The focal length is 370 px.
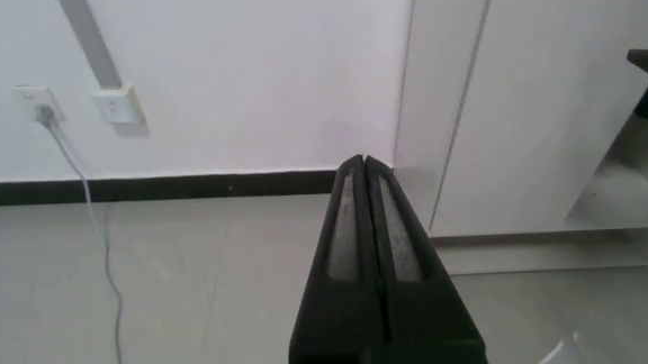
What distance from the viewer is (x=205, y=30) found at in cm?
55.1

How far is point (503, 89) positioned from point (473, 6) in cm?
9.4

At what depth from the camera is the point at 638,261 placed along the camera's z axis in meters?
0.657

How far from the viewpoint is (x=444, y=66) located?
428 millimetres

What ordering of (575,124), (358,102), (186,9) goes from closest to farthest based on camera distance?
(575,124) → (186,9) → (358,102)

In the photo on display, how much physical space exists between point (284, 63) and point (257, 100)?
81mm

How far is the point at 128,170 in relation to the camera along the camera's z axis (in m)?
0.698

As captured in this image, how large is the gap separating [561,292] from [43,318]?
0.863 m

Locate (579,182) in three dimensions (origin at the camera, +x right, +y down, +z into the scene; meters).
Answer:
(0.354, 0.001, 0.493)

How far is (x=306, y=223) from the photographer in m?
0.710

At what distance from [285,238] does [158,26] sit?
40.3cm

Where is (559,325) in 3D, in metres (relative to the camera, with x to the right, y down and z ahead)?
(0.384, 0.234, 0.580)

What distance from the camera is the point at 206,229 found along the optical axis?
69.9 cm

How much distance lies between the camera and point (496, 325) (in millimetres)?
579

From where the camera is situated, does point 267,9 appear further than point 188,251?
No

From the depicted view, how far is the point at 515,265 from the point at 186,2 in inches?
26.97

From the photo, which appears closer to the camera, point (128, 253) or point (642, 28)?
point (642, 28)

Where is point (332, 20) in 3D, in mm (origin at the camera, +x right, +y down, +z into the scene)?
(12, -243, 551)

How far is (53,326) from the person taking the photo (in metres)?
0.577

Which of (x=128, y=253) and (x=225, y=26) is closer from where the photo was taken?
(x=225, y=26)

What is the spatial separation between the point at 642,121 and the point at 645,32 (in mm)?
343

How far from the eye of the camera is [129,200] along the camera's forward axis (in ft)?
2.401

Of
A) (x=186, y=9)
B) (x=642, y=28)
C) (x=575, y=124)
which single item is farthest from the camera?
(x=186, y=9)
